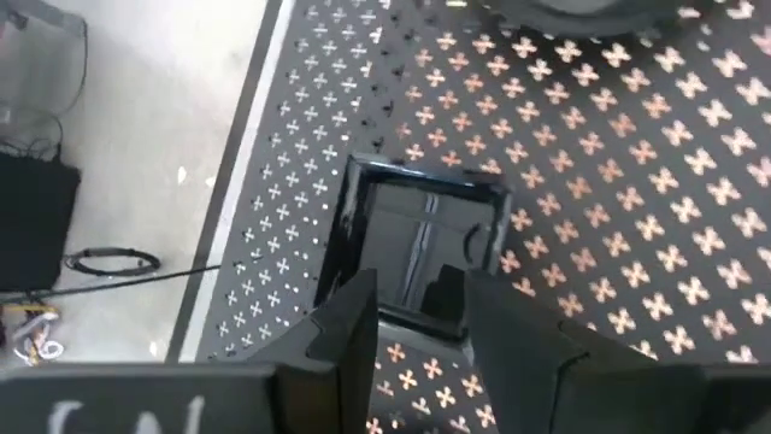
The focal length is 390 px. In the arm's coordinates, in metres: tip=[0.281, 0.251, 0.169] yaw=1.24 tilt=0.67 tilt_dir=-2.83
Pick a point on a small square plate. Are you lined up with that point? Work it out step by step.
Small square plate: at (415, 246)
Going straight down, the gripper lands at: (457, 288)
Gap right in the image ~ -0.016 m
Gap up in the image ~ 0.016 m
Image right, in the arm's axes = (cos(yaw), sin(yaw)) = (cos(1.24), sin(1.24)) = (0.325, 0.946)
Image up, in the arm's axes = (-sin(yaw), cos(yaw)) = (-0.946, 0.325)
Move = gap right * image right + gap up * image up = -0.016 * (0.325, 0.946) + 0.016 * (-0.946, 0.325) = (-0.020, -0.010) m
Goal = tip + move = (0.281, 0.251) + (-0.020, -0.010) = (0.261, 0.241) m
Distance to move = sqrt((-0.020)**2 + (-0.010)**2) = 0.022 m
Lined up (within 0.02 m)? 0.022 >= 0.02, so no
